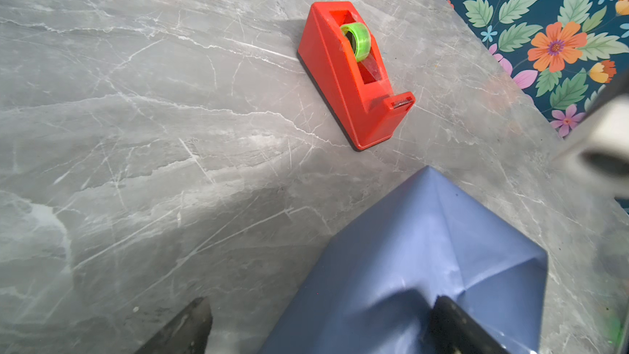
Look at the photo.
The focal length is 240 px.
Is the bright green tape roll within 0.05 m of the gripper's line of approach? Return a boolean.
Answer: False
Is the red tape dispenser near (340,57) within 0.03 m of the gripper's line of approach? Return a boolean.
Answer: False
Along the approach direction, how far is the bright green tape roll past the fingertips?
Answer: 0.232 m.
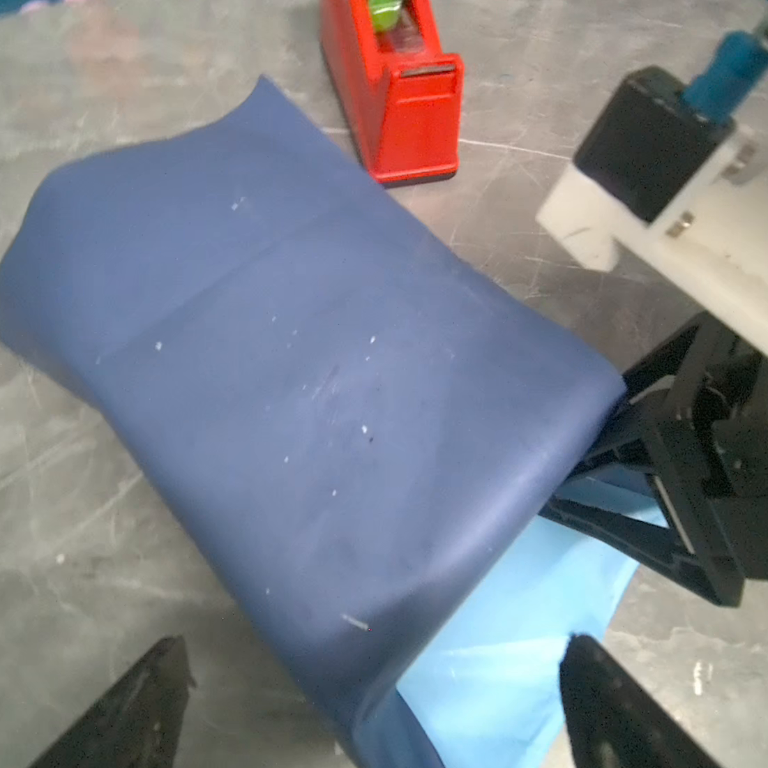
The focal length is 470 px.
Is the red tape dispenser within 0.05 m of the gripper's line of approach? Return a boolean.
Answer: False
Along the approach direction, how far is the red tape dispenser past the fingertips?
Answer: 0.239 m.
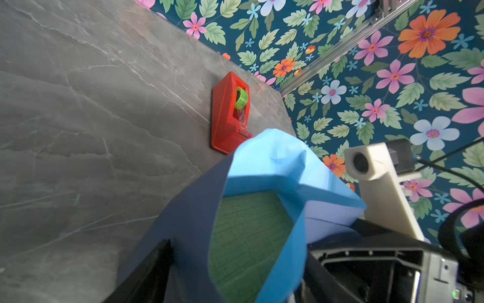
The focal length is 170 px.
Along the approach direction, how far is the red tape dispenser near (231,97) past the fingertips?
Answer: 0.278 m.
